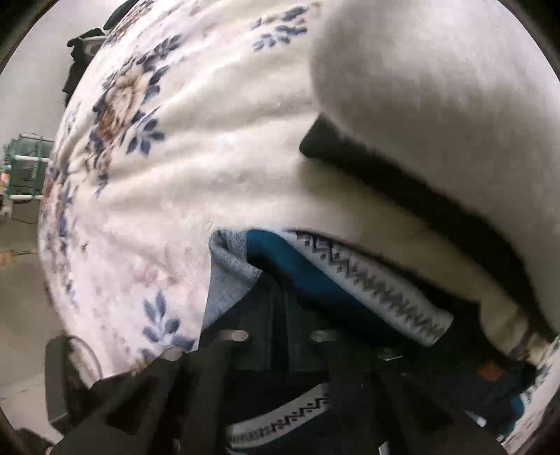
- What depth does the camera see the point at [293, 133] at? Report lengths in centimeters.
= 11.9
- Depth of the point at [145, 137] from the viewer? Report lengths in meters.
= 0.147
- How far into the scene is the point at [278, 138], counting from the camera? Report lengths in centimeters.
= 12.1
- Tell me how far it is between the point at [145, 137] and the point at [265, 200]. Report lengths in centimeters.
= 13.0
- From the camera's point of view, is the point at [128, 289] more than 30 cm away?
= No
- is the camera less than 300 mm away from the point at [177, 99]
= Yes
